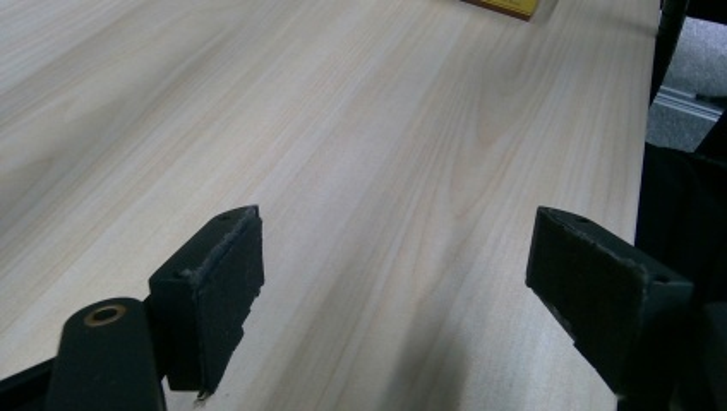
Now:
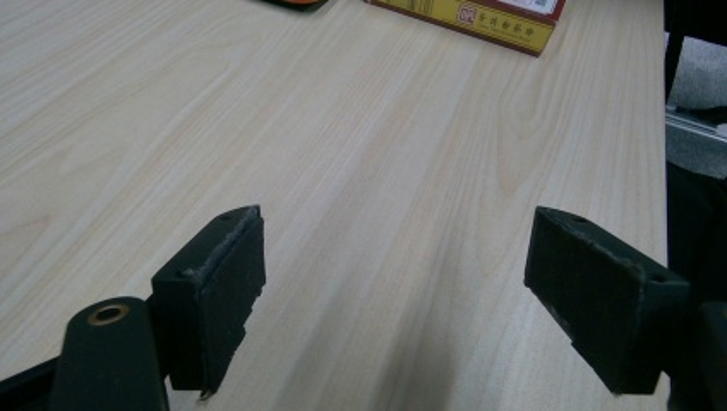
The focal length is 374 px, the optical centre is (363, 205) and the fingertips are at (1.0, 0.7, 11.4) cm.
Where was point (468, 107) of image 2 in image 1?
[454, 66]
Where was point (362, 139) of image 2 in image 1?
[348, 94]
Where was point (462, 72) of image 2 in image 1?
[450, 34]
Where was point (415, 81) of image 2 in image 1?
[404, 42]
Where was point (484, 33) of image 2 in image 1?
out of view
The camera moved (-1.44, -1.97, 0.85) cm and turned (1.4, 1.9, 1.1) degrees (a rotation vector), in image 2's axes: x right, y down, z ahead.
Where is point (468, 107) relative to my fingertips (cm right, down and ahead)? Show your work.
In image 1: (454, 66)
Lens distortion: small
With the camera's turn undone = (454, 66) rotated by (-1.4, -1.9, -1.1) degrees = (438, 76)
Parallax in y = 76 - 107 = -31 px
Pixels from centre = 76 - 205 = -129 px
Depth = (focal length × move down - pixels from centre × move ahead) / parallax = (374 × (-1.97) - (-129) × 0.85) / (-31) = (-736.78 - (-109.65)) / (-31) = -627.13 / (-31) = 20.2 cm
Right of the camera = (x - centre x) × depth / focal length = (468 - 363) × 20.2 / 374 = 5.7 cm
Down from the camera = (y - centre y) × depth / focal length = (107 - 205) × 20.2 / 374 = -5.3 cm
From the fingertips = (right, down, depth) - fingertips = (5.7, -5.3, 20.2) - (1.0, 0.7, 11.4) = (4.7, -6.0, 8.8) cm
Between the fingers? no
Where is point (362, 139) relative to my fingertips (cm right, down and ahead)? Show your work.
In image 1: (348, 94)
Lens distortion: small
With the camera's turn undone = (348, 94) rotated by (-1.4, -1.9, -1.1) degrees = (334, 104)
Parallax in y = 104 - 139 = -35 px
Pixels from centre = 104 - 205 = -101 px
Depth = (focal length × move down - pixels from centre × move ahead) / parallax = (374 × (-1.97) - (-101) × 0.85) / (-35) = (-736.78 - (-85.85)) / (-35) = -650.93 / (-35) = 18.6 cm
Right of the camera = (x - centre x) × depth / focal length = (362 - 363) × 18.6 / 374 = 0.0 cm
Down from the camera = (y - centre y) × depth / focal length = (139 - 205) × 18.6 / 374 = -3.3 cm
From the fingertips = (right, down, depth) - fingertips = (0.0, -3.3, 18.6) - (1.0, 0.7, 11.4) = (-1.0, -4.0, 7.2) cm
Between the fingers? no
